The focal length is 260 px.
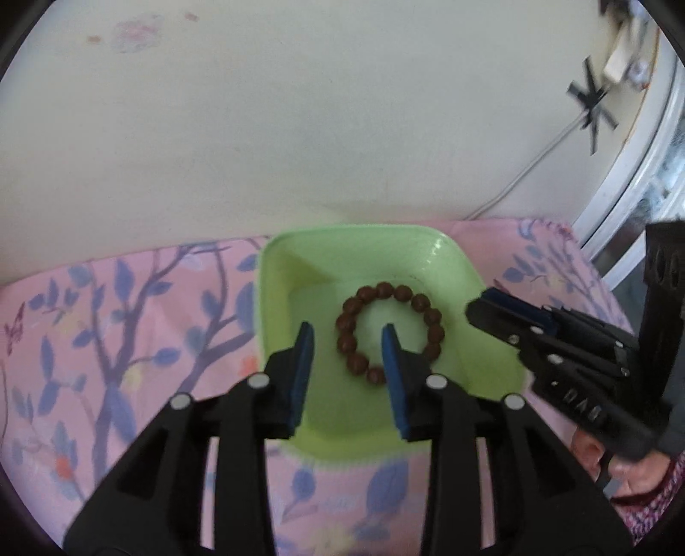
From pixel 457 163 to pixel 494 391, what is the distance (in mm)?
219

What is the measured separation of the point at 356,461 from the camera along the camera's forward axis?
0.106m

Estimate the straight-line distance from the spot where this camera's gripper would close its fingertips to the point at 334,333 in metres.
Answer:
0.077

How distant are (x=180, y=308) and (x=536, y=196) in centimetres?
48.0

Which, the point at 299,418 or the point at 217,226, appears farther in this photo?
the point at 217,226

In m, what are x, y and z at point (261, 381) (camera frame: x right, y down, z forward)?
(-0.027, 0.036, 0.077)

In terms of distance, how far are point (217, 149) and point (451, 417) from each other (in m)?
0.212

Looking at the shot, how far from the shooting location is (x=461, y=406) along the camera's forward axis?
64 millimetres

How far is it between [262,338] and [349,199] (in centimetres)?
15.9

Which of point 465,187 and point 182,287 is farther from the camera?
point 465,187

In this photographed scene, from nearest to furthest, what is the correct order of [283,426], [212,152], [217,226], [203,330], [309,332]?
1. [283,426]
2. [309,332]
3. [212,152]
4. [203,330]
5. [217,226]

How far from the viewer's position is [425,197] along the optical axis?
0.894 feet

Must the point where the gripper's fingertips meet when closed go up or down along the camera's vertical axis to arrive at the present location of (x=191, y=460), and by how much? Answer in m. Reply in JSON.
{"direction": "down", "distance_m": 0.016}

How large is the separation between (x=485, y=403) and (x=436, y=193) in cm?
24.6

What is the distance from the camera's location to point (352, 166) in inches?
8.60

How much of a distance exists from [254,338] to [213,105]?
178 mm

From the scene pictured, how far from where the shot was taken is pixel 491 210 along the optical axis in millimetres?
320

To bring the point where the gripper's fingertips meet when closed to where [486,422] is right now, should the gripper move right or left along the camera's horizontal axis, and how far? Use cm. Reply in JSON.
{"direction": "right", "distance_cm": 4.1}

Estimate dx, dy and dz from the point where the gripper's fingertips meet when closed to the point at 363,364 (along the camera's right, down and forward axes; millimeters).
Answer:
(13, 32, 51)

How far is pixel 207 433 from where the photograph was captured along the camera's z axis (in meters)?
0.062

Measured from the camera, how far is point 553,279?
0.304 m

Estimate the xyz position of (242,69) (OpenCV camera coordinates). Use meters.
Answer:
(-0.068, -0.132, 0.126)

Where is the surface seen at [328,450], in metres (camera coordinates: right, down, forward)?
(-0.010, 0.101, 0.123)

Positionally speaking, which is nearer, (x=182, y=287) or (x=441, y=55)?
(x=441, y=55)

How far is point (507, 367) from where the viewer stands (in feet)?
0.520

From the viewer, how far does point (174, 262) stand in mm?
220

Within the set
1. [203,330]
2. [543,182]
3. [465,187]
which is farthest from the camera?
[543,182]
